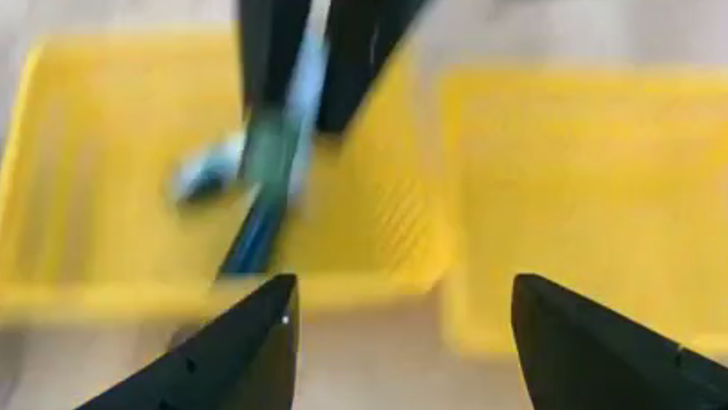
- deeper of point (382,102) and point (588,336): point (382,102)
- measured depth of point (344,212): 267mm
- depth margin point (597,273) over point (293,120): 103mm
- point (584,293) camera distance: 259mm
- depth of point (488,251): 266mm
